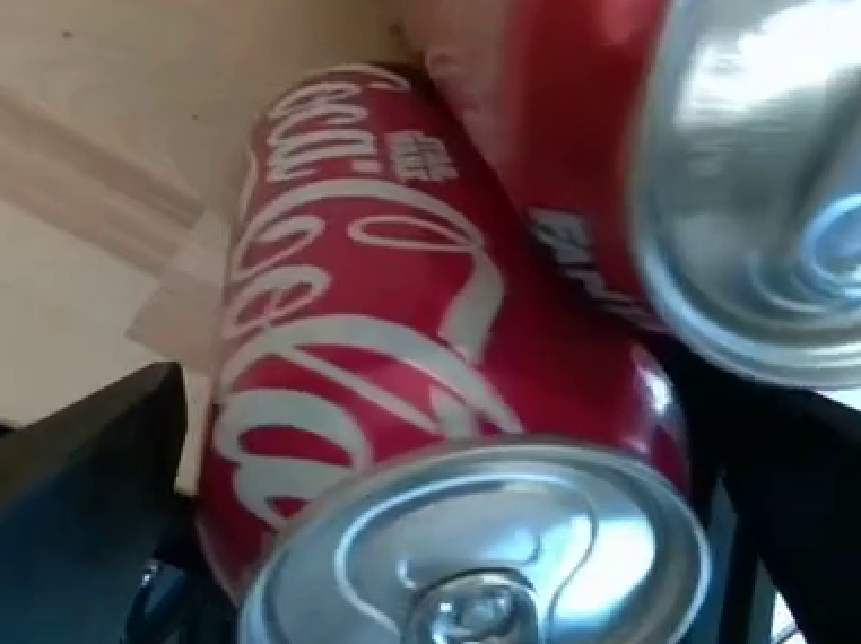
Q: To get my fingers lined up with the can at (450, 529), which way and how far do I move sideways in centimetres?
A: Roughly 0.5 cm left for the can at (450, 529).
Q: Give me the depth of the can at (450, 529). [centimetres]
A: 7.6 cm, roughly.
